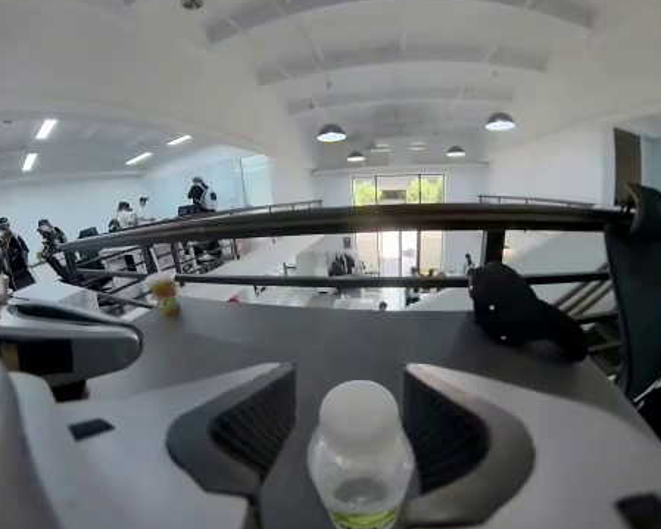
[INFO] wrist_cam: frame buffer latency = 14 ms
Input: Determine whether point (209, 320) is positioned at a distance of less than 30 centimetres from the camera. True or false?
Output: False
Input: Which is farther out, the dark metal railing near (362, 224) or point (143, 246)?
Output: Point (143, 246)
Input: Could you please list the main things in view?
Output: Gripper jaws, capped bottle, cup, black cap-like item, railings, people, hanging lamps, windows.
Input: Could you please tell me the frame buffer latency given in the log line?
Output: The frame buffer latency is 14 ms.
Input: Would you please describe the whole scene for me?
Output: A gripper's two jaws are on either side of a clear bottle with a white cap, above a dark grey surface. Beyond a dark railing is a bright white hall with a curved ceiling, hanging lamps and tall windows. Several people are standing in the area on the left.
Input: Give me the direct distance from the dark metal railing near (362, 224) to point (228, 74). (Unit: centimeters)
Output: 432.6 centimetres
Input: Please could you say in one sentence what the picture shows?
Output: The picture shows a wide-angle view from a gripper with a white-capped bottle between its jaws, on an upper level overlooking a bright white hall.
